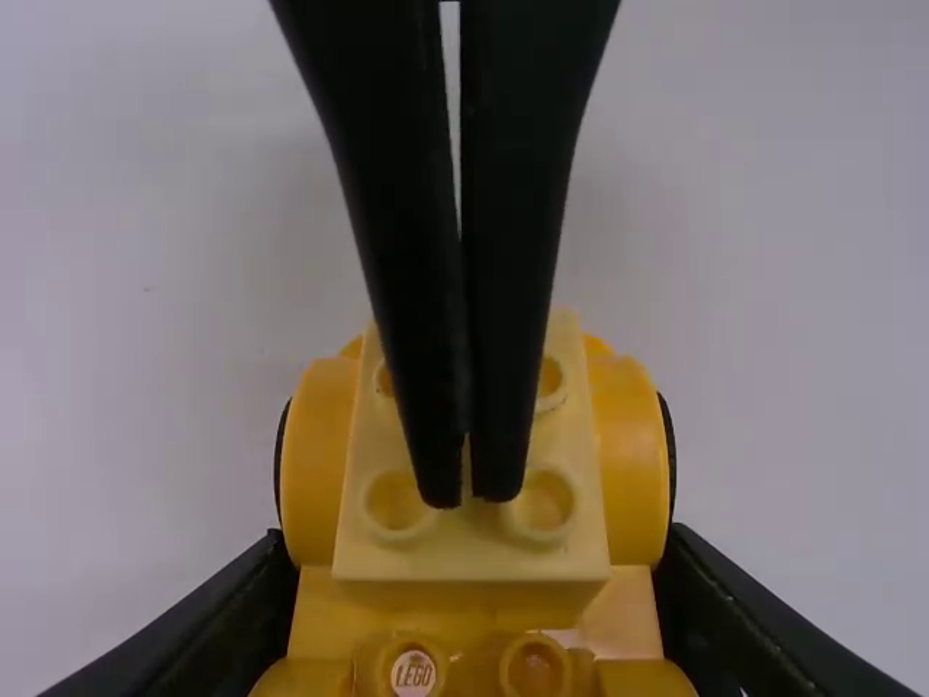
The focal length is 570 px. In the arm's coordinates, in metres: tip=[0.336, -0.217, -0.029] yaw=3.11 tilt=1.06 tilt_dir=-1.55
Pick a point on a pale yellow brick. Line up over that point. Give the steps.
Pale yellow brick: at (468, 558)
Spot straight below the gripper: (479, 559)
Gap right in the picture: about 0.000 m
Gap up in the picture: about -0.007 m
Picture right, in the arm's axes = (cos(yaw), sin(yaw)) = (cos(3.11), sin(3.11)) = (-1.000, 0.032)
Picture up, in the arm's axes = (-sin(yaw), cos(yaw)) = (-0.032, -1.000)
Move = gap right * picture right + gap up * picture up = 0.000 * (-1.000, 0.032) + (-0.007) * (-0.032, -1.000) = (0.000, 0.007) m
Target = tip + move = (0.336, -0.217) + (0.000, 0.007) = (0.336, -0.210) m
Distance to move = sqrt(0.000^2 + 0.007^2) = 0.007 m
Already lined up (within 0.02 m)? 0.007 < 0.02, so yes
